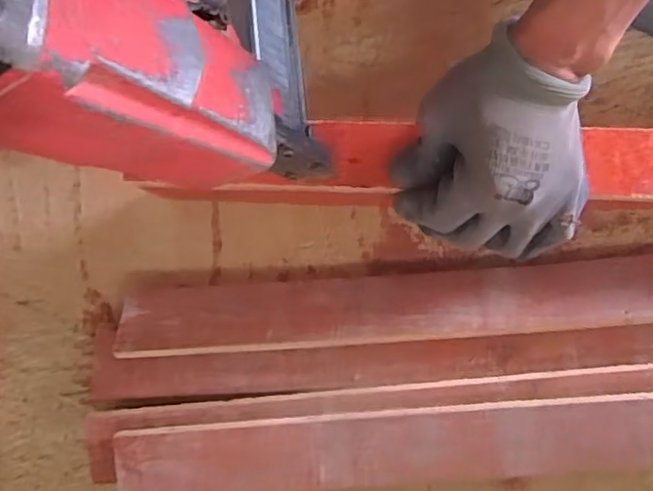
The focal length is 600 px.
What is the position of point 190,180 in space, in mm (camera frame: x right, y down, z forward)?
(-60, -31, 295)

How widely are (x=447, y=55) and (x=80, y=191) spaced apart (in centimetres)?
30.9

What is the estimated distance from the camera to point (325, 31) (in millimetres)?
491

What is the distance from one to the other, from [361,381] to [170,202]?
0.663 ft

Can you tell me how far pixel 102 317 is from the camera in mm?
495

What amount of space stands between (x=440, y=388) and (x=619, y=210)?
0.18 meters

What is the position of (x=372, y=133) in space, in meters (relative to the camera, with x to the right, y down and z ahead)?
(0.033, -0.076, 0.405)

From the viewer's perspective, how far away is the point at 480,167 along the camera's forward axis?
0.33 metres

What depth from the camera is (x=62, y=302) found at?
0.50 metres

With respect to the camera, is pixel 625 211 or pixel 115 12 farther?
pixel 625 211

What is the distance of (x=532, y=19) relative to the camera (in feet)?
1.02

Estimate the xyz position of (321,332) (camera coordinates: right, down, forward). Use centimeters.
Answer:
(0.0, 5.9, 42.5)

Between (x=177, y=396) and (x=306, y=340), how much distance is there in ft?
0.32

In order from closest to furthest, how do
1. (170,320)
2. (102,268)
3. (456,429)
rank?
(456,429)
(170,320)
(102,268)

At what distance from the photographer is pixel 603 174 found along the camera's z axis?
14.57 inches

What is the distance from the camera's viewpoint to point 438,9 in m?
0.47

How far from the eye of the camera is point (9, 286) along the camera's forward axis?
517mm

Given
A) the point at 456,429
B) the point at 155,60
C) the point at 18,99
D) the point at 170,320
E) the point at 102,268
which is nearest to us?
the point at 18,99

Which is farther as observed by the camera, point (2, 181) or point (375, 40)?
point (2, 181)

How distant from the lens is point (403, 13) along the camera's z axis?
1.558ft

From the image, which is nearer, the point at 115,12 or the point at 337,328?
the point at 115,12

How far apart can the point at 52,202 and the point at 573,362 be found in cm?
41.5

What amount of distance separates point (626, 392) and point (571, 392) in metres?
0.04
